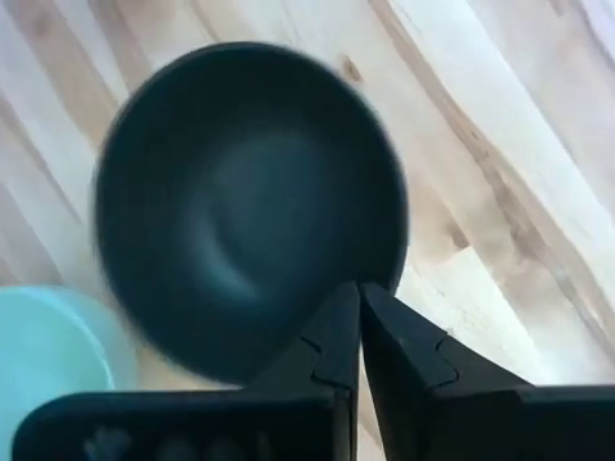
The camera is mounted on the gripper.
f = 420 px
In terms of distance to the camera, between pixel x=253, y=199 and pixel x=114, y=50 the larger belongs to pixel x=114, y=50.
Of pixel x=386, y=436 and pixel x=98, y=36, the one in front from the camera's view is pixel x=386, y=436.
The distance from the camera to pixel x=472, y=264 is 302 millimetres.
